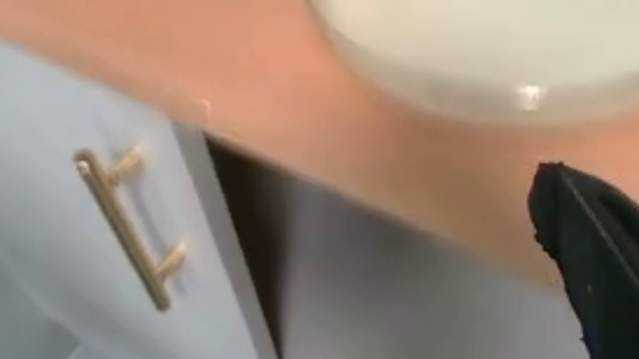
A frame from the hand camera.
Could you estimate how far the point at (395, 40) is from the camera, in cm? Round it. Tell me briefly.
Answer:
Roughly 28cm.
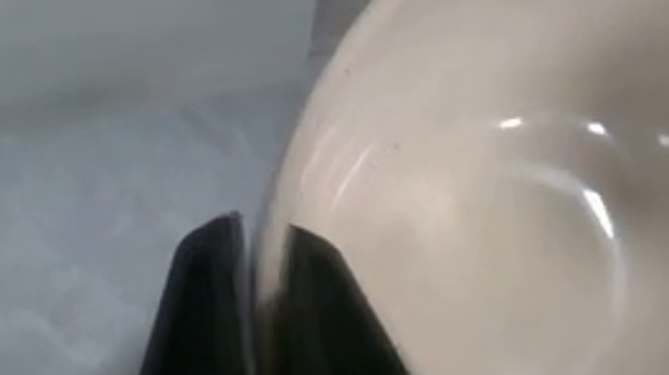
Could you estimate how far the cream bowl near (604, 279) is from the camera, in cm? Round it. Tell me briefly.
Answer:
Roughly 18cm.
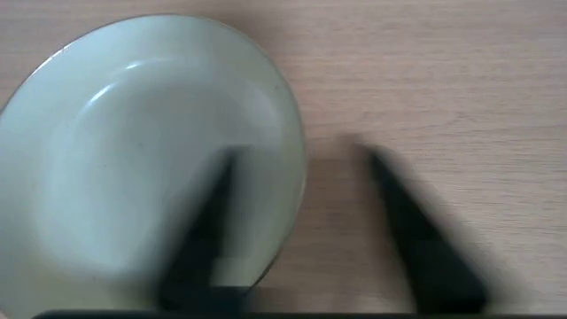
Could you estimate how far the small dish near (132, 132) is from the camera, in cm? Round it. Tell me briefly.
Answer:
Roughly 16cm.
